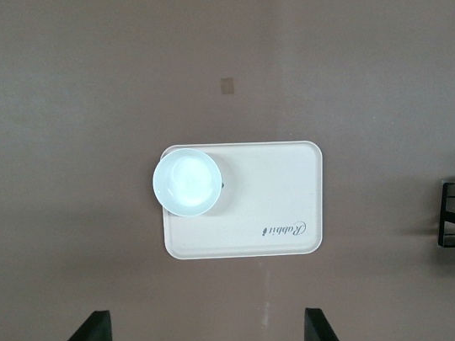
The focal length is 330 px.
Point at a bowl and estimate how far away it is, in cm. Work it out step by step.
Pixel: (187, 178)
Endpoints: (152, 182), (221, 182)
Size in the image = 221 - 152 = 69 px
Real size: about 11.9 cm
Distance from the camera = focal length * real size / size in the image = 330 * 11.9 / 69 = 56.9 cm
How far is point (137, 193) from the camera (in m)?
0.619
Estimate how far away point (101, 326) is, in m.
0.138
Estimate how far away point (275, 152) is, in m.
0.620
